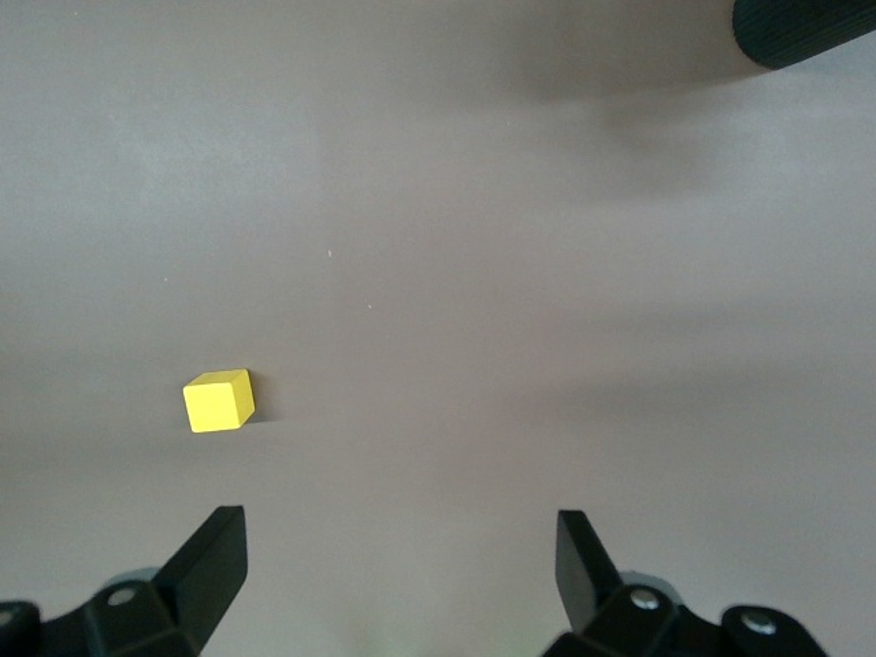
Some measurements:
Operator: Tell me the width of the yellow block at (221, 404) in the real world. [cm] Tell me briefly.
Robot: Probably around 6.4 centimetres.
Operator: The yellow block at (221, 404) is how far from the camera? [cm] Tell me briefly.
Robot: That's 51.7 centimetres.
